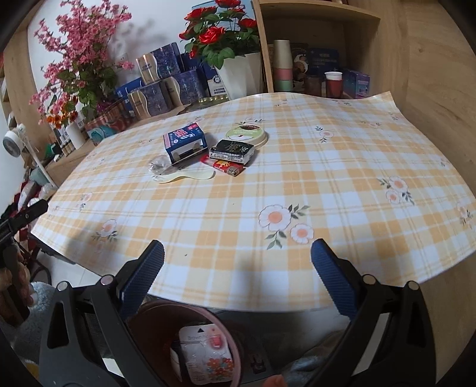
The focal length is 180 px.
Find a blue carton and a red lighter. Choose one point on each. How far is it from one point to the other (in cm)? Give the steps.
Blue carton: at (184, 141), depth ≈ 32.6 cm
Red lighter: at (221, 166), depth ≈ 29.4 cm
Offset across the image ≈ 9.1 cm
Depth offset = 32.6 − 29.4 = 3.2 cm
Distance = √(offset across the image² + depth offset²) = √(9.1² + 3.2²) = 9.6 cm
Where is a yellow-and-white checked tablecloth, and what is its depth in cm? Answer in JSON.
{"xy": [297, 178], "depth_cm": 25.8}
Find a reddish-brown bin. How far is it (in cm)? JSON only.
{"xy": [148, 315], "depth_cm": 29.7}
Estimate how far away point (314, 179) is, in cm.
25.0
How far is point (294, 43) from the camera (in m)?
0.550
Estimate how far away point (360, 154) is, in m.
0.273
